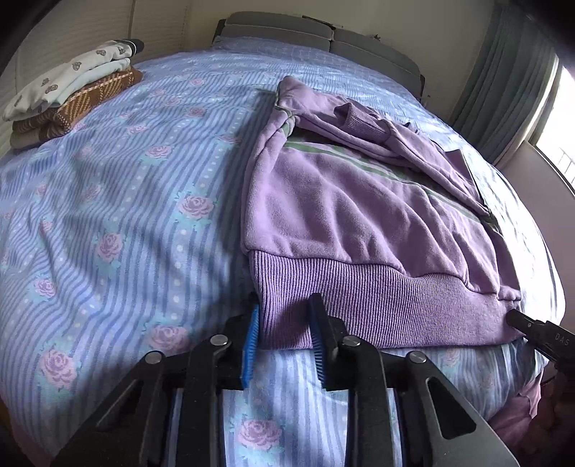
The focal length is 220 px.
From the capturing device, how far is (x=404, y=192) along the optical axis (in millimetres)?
202

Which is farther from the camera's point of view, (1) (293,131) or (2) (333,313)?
(1) (293,131)

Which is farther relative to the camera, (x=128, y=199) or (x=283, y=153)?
(x=283, y=153)

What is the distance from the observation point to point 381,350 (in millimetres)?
117

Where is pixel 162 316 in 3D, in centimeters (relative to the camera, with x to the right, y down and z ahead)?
(-6.3, 3.8, 9.8)

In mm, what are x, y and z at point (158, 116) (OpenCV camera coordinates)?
(-142, -144, 190)

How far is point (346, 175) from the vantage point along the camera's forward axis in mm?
186

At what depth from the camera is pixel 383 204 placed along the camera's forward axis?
171 mm

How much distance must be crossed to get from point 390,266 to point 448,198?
190mm

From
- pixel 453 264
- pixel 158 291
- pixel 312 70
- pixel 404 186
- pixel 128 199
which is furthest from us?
pixel 312 70

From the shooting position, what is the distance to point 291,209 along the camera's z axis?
0.487ft

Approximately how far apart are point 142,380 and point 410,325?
148 millimetres

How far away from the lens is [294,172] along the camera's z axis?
16.8cm

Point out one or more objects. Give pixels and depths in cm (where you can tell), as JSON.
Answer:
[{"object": "blue striped rose-print bedspread", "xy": [119, 223], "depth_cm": 11.4}, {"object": "grey headboard", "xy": [316, 32]}]

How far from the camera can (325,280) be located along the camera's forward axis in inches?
4.95

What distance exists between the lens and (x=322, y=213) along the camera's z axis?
148mm

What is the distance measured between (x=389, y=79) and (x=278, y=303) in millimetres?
1816

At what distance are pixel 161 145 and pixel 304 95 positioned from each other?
0.625 ft
